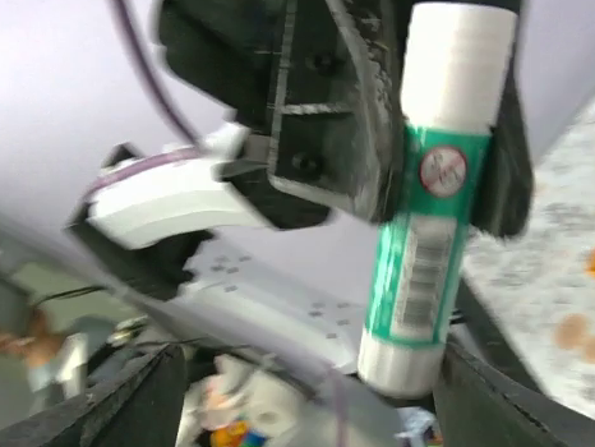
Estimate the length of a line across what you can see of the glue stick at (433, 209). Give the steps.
Physical size ≈ 8.0 cm
Edges: (404, 397), (466, 3)
Apparent size = √((466 - 404)² + (397 - 3)²) = 399 px
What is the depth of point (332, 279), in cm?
90.0
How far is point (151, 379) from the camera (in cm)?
11.8
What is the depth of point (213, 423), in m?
1.241
